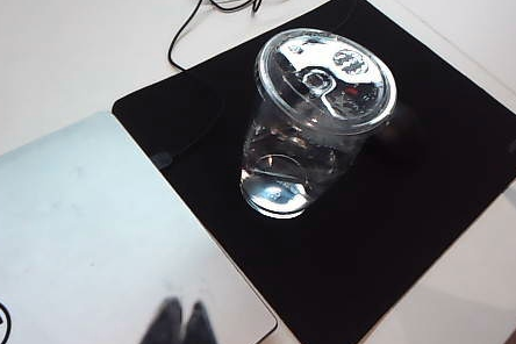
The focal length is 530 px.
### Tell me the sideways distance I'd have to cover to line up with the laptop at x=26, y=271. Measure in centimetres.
Left 14 centimetres

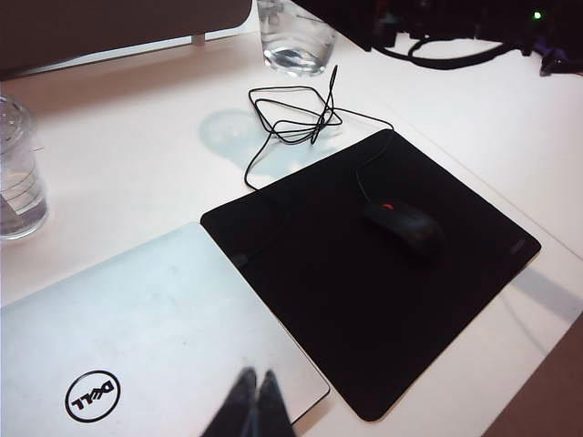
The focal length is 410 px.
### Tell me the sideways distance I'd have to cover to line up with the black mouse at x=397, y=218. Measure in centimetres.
Right 13 centimetres

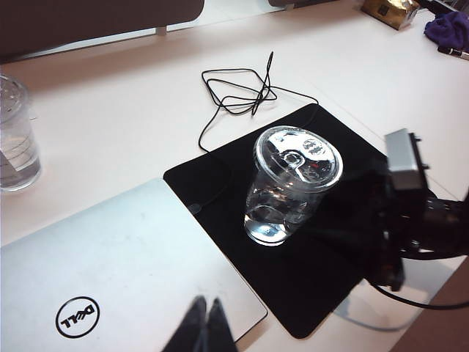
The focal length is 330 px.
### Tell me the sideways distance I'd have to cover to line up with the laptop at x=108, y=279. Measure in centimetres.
Left 14 centimetres

